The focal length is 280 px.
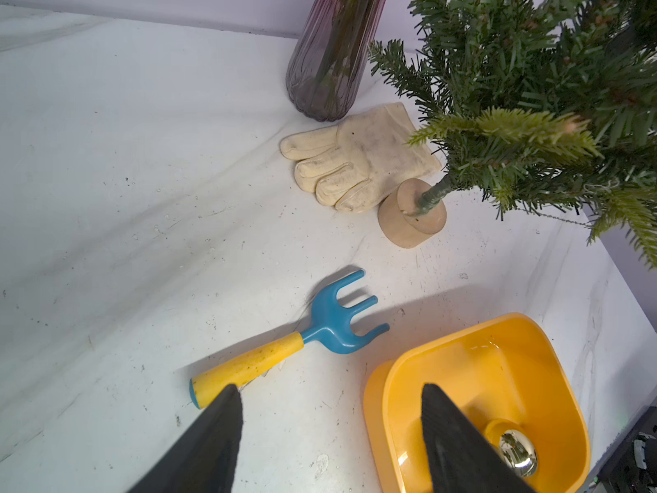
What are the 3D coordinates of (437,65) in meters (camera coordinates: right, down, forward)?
(0.076, -0.117, 0.188)

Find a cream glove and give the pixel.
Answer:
[358,157]

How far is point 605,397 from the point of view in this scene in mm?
417

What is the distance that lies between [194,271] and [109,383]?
0.10m

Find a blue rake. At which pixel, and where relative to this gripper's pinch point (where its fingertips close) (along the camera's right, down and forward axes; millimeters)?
(331, 323), offset (0, 26, 194)

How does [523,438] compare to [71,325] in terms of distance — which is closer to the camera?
[71,325]

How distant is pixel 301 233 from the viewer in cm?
33.8

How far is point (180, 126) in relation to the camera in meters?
0.33

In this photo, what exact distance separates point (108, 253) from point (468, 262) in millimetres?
445

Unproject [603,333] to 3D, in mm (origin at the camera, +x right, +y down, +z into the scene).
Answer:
(478, 142, 466)

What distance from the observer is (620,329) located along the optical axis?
1.595 ft

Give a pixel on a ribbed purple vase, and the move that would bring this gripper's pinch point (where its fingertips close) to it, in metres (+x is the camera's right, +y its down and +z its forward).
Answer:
(331,64), offset (0.001, -0.261, 0.245)

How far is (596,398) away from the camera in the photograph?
0.41 meters

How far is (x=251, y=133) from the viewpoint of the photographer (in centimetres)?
36.2

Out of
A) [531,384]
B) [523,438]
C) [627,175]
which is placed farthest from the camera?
[531,384]

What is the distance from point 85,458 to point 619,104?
40.0cm

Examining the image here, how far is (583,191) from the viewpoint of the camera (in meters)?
0.17

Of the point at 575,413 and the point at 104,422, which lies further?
the point at 575,413

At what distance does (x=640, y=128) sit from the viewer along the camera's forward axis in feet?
0.41

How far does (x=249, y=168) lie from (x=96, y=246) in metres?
0.17
